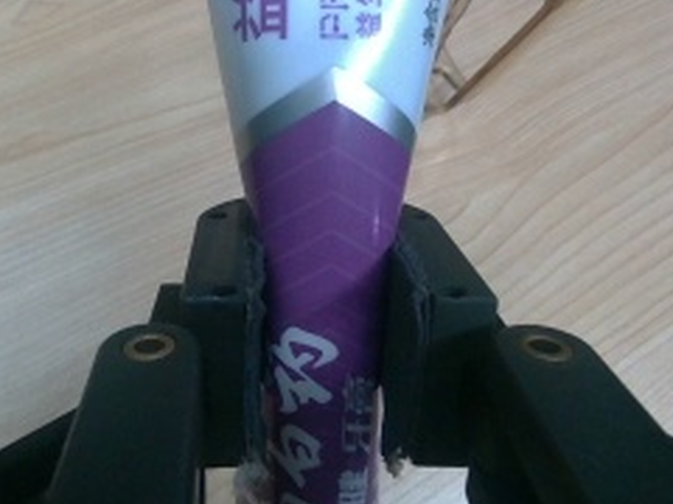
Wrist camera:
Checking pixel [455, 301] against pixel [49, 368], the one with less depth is pixel [455, 301].
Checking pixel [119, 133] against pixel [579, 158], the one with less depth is pixel [119, 133].
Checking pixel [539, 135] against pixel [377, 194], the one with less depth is pixel [377, 194].
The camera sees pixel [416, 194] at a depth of 238mm.
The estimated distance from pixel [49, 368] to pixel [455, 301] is 151mm.
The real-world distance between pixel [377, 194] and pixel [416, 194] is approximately 153mm.
